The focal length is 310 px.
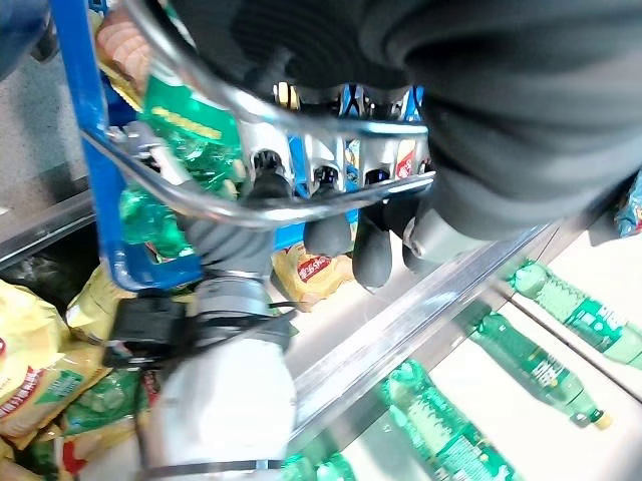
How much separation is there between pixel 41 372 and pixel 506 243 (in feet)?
2.05

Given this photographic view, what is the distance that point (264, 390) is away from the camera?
16.4 centimetres

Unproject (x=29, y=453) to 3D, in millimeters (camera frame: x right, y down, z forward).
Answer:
(-420, 276, 434)

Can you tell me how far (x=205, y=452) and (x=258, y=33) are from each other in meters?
0.16

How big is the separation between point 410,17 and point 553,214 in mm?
50

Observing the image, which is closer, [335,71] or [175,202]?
[335,71]

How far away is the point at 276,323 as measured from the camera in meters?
0.19

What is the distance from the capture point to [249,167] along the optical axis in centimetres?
12.6

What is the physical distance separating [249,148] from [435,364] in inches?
21.91

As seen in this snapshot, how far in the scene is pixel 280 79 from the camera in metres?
0.08

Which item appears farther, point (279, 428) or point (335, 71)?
point (279, 428)

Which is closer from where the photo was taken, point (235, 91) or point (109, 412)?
point (235, 91)

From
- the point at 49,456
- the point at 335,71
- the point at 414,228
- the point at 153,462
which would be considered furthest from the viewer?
the point at 49,456

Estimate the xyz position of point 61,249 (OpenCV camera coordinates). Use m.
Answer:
(-0.417, -0.014, 0.492)

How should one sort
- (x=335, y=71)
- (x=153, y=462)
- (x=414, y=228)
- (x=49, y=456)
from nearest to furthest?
(x=335, y=71) → (x=414, y=228) → (x=153, y=462) → (x=49, y=456)

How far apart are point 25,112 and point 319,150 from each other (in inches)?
24.18

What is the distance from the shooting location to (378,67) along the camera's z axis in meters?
0.07

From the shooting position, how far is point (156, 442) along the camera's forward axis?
14.9cm

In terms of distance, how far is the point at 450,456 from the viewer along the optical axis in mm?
355

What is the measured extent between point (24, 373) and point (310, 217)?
51.4cm

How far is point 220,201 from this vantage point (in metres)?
0.10

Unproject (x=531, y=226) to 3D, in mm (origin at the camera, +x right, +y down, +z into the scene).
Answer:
(48, -7, 74)

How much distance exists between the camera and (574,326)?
1.665 ft
